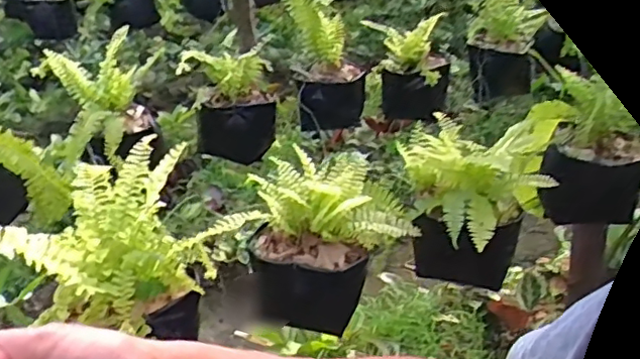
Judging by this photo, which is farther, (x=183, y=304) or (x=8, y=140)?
(x=8, y=140)

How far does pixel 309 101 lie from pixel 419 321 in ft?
2.529

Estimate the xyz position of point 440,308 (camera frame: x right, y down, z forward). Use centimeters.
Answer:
(35.1, 37.5, 181.2)

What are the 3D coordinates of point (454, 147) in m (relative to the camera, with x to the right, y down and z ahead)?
(0.195, -0.046, 0.901)

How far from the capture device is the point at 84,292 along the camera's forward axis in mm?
661

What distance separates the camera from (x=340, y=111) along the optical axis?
137.1cm

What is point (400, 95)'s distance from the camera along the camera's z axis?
4.897 feet

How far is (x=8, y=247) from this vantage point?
0.620 metres

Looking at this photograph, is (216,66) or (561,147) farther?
(216,66)

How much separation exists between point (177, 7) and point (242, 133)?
1120 millimetres

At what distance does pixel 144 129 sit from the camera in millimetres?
1143

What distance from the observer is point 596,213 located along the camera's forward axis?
102.7cm

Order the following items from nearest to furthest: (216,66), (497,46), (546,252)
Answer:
(216,66) → (497,46) → (546,252)

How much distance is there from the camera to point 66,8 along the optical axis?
1950 millimetres

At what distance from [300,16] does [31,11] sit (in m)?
1.075

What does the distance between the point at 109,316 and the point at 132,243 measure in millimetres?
90

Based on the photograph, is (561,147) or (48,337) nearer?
(48,337)

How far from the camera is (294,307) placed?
818 millimetres

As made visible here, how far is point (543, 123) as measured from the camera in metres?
1.179

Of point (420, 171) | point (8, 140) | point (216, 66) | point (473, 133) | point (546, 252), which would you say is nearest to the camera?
point (420, 171)

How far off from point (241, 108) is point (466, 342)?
0.944 meters

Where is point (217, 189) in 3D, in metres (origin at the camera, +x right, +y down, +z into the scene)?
(-0.399, 0.037, 2.424)

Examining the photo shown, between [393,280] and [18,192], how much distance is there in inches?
44.66
